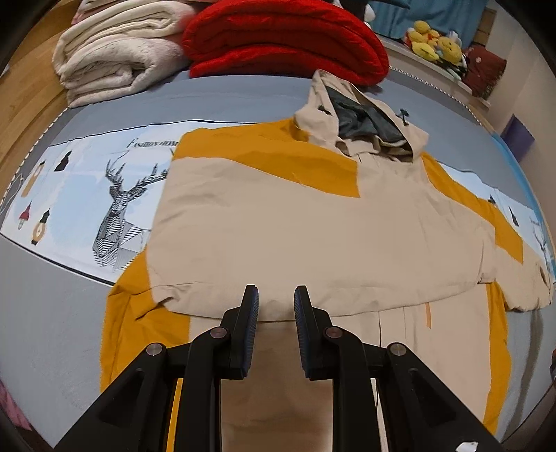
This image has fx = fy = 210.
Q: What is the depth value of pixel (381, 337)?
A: 7.5 inches
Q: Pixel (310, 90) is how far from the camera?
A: 16.2 inches
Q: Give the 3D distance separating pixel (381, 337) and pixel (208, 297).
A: 7.2 inches
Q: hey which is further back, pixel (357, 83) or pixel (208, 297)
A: pixel (357, 83)
